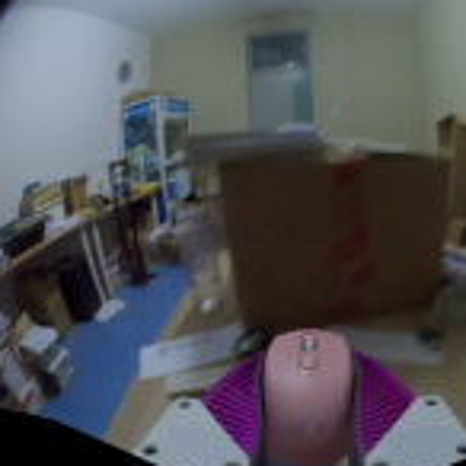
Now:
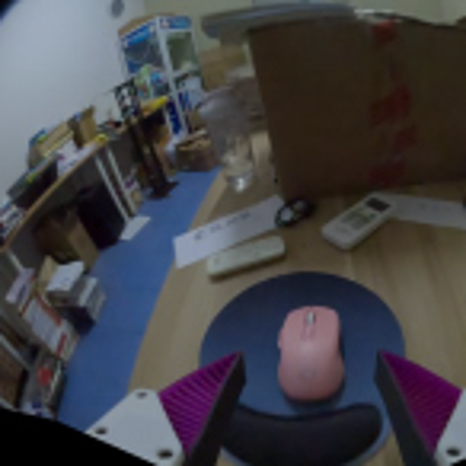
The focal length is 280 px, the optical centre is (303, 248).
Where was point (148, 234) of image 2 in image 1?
[122, 321]
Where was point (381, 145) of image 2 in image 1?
[338, 283]
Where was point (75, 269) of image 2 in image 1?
[48, 334]
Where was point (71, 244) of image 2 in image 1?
[48, 308]
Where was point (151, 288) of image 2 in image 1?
[120, 374]
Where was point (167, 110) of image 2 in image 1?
[155, 197]
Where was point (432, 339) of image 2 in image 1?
out of view
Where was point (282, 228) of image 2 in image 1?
[238, 357]
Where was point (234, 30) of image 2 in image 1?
[208, 159]
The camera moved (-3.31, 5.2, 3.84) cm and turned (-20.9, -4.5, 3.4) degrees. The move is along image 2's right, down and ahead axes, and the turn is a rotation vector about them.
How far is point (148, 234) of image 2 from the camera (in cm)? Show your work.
Same point in image 1: (122, 321)
Lens distortion: too large to triangulate
Estimated depth ≈ 179.5 cm
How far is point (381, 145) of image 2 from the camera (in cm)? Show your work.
Same point in image 1: (338, 283)
Lens distortion: too large to triangulate
Estimated depth ≈ 44.0 cm
